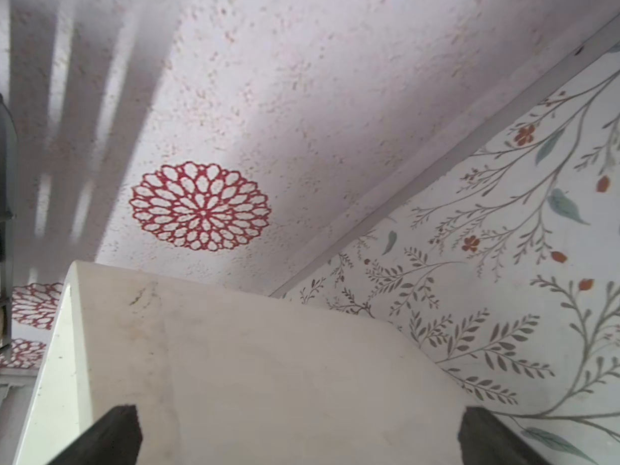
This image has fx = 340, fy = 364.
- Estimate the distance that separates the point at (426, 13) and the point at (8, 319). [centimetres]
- 51.3 cm
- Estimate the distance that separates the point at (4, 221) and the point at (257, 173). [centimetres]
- 22.8 cm
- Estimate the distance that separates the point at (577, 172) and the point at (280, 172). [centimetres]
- 26.7 cm
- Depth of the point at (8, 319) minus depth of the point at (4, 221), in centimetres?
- 12.2 cm
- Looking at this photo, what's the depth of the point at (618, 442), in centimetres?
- 19.6 cm
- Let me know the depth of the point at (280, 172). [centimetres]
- 38.9 cm
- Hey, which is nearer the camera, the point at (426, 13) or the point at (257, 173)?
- the point at (426, 13)
